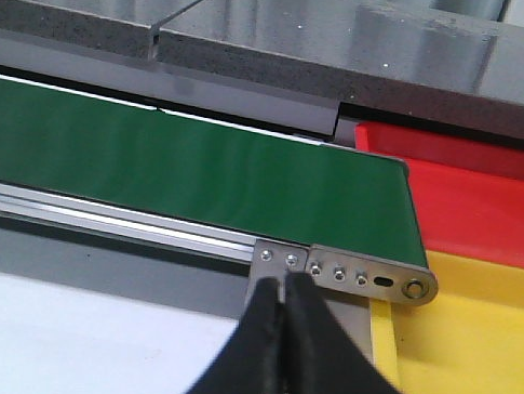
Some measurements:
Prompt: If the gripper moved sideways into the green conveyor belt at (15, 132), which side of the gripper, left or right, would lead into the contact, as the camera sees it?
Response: left

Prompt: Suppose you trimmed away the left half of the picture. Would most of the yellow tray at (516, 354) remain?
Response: yes

